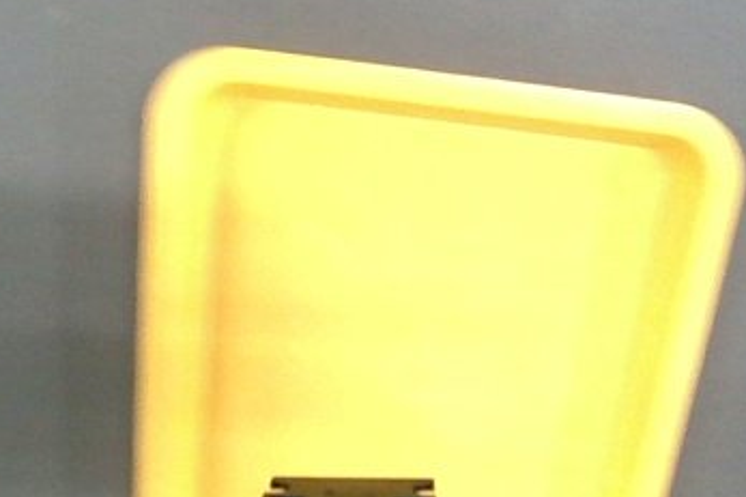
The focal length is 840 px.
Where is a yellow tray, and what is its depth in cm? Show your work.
Location: (413, 274)
Opposite edges: (138, 322), (693, 389)
Span in the image = √((693 - 138)² + (389 - 322)²) = 559 px
True span ≈ 27.0 cm
Distance = focal length · true span / span in the image = 840 · 27.0 / 559 = 40.6 cm
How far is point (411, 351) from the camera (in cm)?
42.7
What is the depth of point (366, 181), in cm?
40.0
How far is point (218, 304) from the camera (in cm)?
41.8
